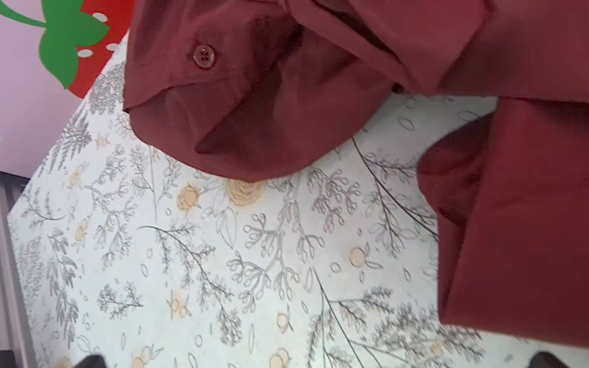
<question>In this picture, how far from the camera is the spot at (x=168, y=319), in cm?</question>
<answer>Approximately 29.1 cm.</answer>
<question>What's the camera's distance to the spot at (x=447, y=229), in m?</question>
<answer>Approximately 0.165 m.</answer>
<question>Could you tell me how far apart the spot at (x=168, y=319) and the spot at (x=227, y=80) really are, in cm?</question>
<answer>Approximately 15.4 cm.</answer>
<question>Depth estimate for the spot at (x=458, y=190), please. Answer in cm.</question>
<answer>Approximately 16.9 cm.</answer>
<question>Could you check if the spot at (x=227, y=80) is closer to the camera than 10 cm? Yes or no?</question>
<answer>No.</answer>
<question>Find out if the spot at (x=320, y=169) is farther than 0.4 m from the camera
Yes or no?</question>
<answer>No.</answer>
